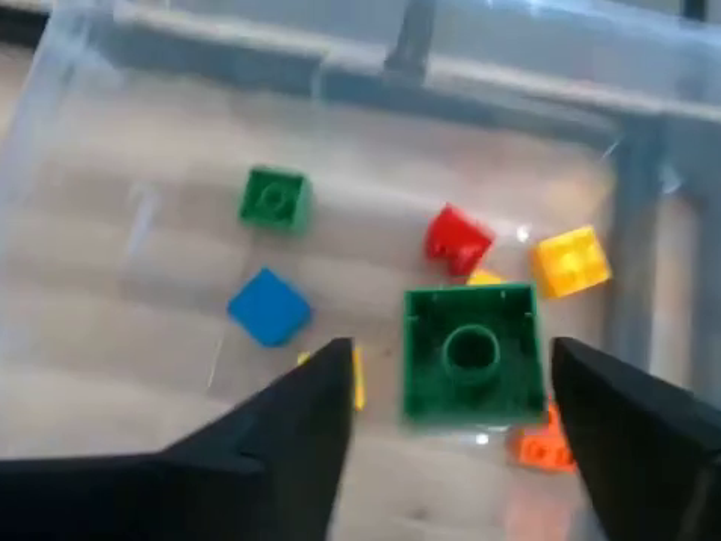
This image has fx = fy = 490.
1. Would a block dropped immediately to the image-left of the yellow cube at (570, 263) crowd the space between the yellow cube at (570, 263) and the small red cube block at (458, 241)?
yes
2. Which way, rightward or leftward in the camera's view, must the small red cube block at (458, 241) be slid to knock into the green block at (274, 206)?
leftward
3. If this photo is mirrored horizontally, which side of the green block at (274, 206) will the yellow cube at (570, 263) be on, left or right?
left
